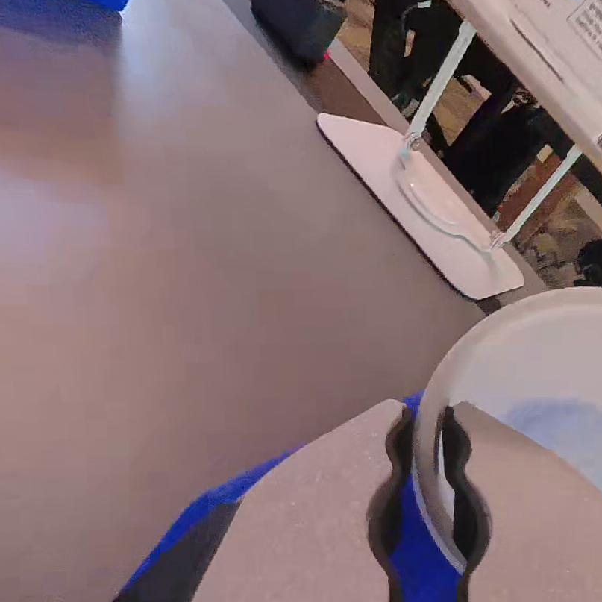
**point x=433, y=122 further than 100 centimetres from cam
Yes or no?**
yes

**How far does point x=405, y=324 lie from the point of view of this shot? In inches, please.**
I'd say 17.4 inches.

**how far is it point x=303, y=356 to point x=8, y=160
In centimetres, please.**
Best guess: 16.6 centimetres.

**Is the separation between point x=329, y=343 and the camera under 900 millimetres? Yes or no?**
yes

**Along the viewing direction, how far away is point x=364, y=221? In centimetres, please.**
About 52.4 centimetres.

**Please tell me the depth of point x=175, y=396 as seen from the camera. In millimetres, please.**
It's about 287 millimetres away.

